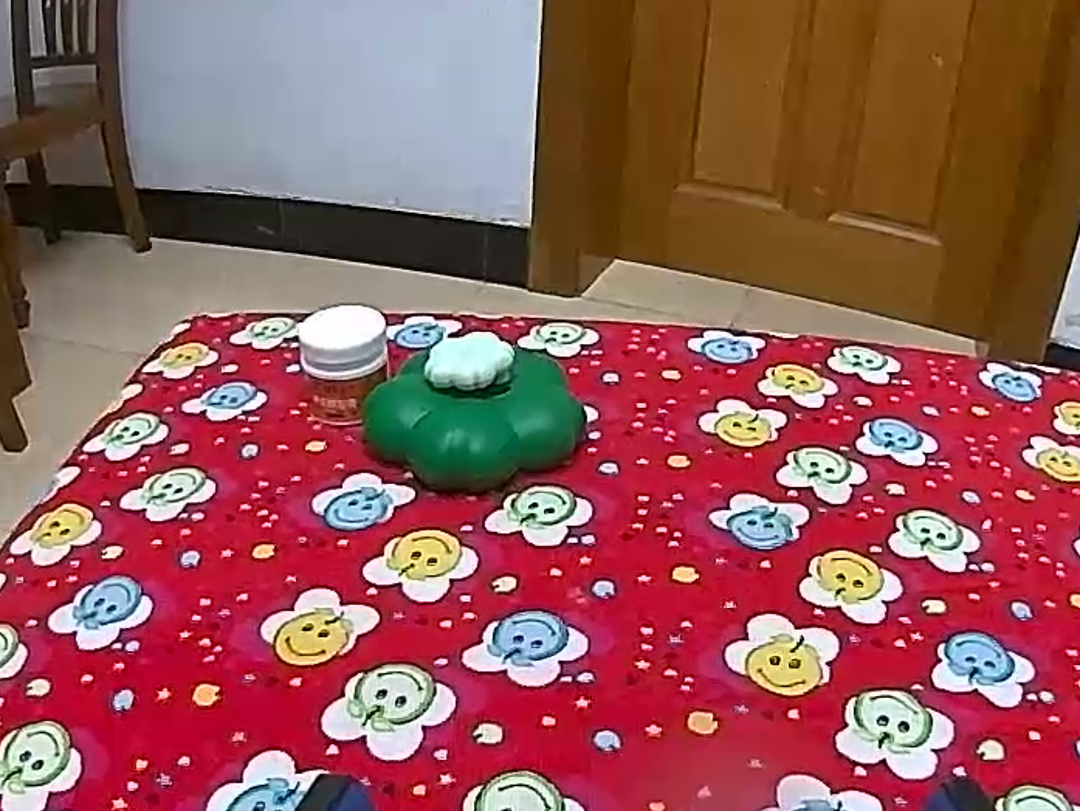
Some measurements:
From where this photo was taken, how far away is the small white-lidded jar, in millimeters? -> It's 396mm away.
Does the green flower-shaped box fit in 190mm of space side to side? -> Yep.
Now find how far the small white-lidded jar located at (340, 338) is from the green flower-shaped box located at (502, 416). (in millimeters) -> Roughly 85mm.
